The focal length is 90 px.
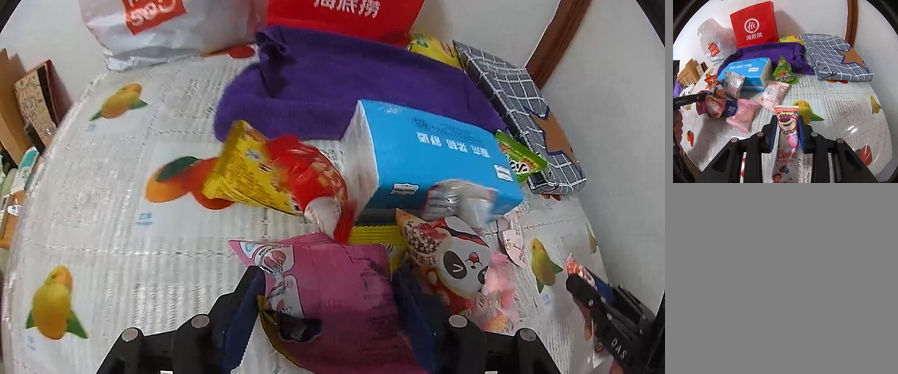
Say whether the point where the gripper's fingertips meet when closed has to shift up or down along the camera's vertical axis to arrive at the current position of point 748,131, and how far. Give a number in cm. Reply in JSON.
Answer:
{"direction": "down", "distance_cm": 3.5}

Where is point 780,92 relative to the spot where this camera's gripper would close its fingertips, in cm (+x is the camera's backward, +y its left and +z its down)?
(-6.6, 1.6, -4.3)

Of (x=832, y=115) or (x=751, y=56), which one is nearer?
(x=832, y=115)

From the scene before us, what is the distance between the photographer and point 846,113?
16.3cm

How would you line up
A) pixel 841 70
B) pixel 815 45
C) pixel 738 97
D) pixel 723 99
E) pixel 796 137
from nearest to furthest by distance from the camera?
pixel 796 137 < pixel 723 99 < pixel 738 97 < pixel 841 70 < pixel 815 45

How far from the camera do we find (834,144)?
0.204ft

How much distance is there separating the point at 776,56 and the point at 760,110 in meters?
0.238

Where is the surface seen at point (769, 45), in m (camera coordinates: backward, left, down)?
(-0.377, 0.087, -0.253)

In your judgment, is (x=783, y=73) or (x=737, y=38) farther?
(x=737, y=38)

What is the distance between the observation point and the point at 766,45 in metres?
0.378

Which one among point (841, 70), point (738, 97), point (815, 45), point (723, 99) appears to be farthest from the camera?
point (815, 45)

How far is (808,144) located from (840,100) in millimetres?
167

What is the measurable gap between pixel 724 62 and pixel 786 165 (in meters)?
0.428

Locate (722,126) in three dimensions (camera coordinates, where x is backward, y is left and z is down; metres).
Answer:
(-0.156, 0.156, 0.072)

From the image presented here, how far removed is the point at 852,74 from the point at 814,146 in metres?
0.266

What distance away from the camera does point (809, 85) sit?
0.223m

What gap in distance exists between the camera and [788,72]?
8.18 inches

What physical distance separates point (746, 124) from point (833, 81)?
0.254 metres

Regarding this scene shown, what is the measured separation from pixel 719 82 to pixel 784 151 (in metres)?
0.249

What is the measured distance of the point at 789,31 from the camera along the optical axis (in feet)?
1.388

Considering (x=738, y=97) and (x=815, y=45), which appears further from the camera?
(x=815, y=45)

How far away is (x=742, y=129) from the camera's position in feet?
0.484

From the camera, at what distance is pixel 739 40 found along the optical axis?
0.358 metres

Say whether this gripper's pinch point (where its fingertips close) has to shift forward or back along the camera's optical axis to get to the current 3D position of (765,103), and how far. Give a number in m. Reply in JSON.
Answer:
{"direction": "forward", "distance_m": 0.055}

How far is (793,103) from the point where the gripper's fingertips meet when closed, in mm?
68

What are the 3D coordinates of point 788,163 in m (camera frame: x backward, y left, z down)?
(-0.069, -0.002, 0.069)

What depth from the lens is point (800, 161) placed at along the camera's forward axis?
116 mm
